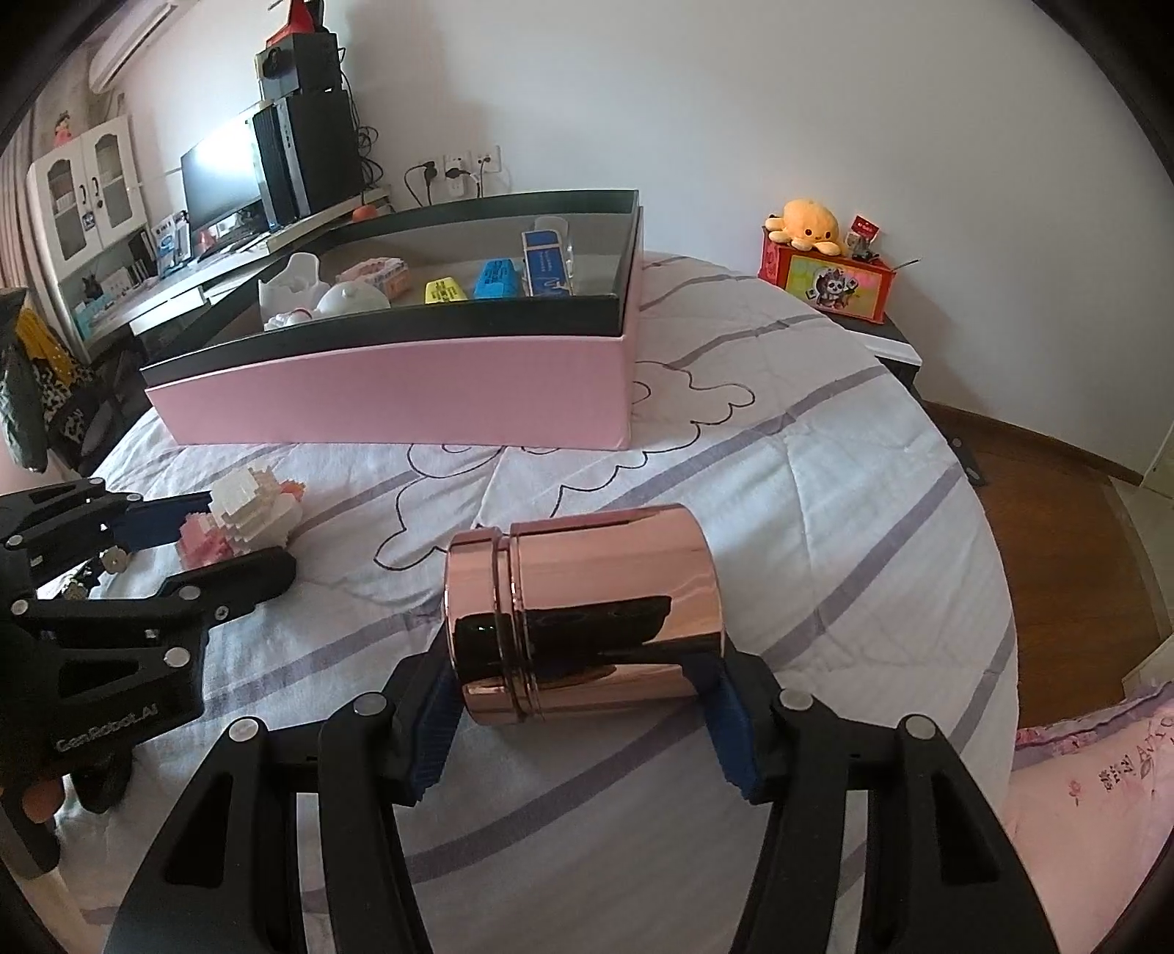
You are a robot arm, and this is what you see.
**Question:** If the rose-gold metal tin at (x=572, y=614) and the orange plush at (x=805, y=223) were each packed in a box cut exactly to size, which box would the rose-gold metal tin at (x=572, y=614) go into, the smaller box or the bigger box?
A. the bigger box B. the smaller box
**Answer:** B. the smaller box

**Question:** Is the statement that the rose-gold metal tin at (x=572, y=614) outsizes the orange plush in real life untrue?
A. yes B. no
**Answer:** A. yes

